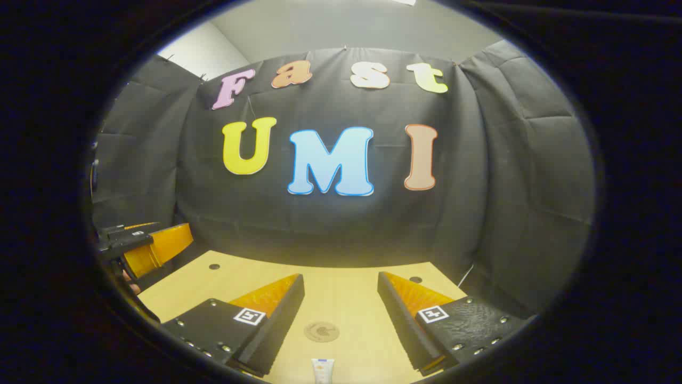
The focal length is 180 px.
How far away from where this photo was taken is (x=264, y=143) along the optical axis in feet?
2.184

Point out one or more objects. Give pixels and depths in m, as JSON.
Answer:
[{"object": "tabletop", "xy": [341, 288], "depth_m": 0.541}]

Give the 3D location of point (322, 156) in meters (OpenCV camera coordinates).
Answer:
(-0.077, -0.184, 0.673)

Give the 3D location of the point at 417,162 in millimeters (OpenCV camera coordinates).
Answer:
(332, -165, 677)

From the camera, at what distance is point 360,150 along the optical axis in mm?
672

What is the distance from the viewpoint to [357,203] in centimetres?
69.2

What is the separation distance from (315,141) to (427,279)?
2.619ft

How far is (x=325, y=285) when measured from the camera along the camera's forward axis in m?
0.556

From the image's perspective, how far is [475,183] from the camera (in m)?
0.652

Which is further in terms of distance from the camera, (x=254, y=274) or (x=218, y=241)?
(x=218, y=241)

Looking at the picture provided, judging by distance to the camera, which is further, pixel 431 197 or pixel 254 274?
pixel 431 197

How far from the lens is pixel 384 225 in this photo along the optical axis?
70.5 cm

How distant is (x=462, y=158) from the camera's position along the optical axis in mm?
662

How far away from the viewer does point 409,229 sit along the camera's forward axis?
27.98 inches

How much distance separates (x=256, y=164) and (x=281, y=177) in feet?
0.453

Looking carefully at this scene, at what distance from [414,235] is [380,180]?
1.082 ft

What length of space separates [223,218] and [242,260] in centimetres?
24.6
